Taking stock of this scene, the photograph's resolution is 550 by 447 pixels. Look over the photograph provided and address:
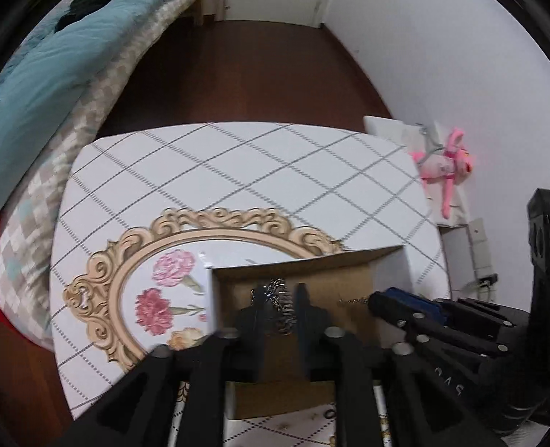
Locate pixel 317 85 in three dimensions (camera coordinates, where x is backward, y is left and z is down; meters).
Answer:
(-1.046, -0.230, -0.770)

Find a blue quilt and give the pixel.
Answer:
[39,69]

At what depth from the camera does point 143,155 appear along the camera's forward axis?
24.6cm

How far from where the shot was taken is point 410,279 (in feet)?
0.560

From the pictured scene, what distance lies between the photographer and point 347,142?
306 millimetres

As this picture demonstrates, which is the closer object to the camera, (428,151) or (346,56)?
(428,151)

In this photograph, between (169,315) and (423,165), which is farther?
(423,165)

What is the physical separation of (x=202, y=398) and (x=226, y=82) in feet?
3.934

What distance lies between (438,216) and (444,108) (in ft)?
1.489

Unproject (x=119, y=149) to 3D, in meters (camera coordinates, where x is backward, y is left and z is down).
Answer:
(-0.244, 0.218, -0.106)

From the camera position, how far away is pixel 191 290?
20.5 centimetres

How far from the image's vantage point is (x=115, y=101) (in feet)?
1.133

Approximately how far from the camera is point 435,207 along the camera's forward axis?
2.040 feet

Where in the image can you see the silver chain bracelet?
(281, 304)

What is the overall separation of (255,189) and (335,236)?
0.107 metres

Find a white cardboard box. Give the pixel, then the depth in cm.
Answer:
(391, 264), 20.0 cm

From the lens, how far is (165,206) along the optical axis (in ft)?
0.753

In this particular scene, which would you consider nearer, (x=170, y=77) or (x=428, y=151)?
(x=428, y=151)

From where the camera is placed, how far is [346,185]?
0.911ft

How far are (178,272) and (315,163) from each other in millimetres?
212
